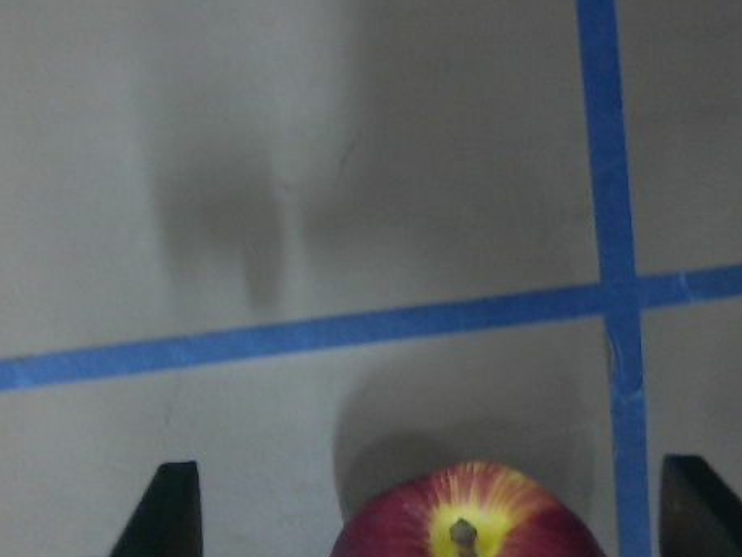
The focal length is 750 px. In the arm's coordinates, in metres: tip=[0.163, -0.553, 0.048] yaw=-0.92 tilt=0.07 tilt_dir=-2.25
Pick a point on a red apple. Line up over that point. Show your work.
Red apple: pixel (472, 526)
Going straight down, the gripper lands at: (408, 369)
Offset right in the image ~ 0.014 m
Offset up in the image ~ -0.027 m
Image right, in the arm's axes = (cos(yaw), sin(yaw)) = (cos(-0.92), sin(-0.92)) = (0.606, -0.796)
Image up, in the arm's axes = (-sin(yaw), cos(yaw)) = (0.796, 0.606)
Move = offset right * image right + offset up * image up = 0.014 * (0.606, -0.796) + (-0.027) * (0.796, 0.606) = (-0.013, -0.028) m
Goal = tip + move = (0.163, -0.553) + (-0.013, -0.028) = (0.150, -0.581) m
Length of the move = sqrt((-0.013)**2 + (-0.028)**2) = 0.031 m
Lined up already (within 0.02 m)? 0.031 >= 0.02, so no
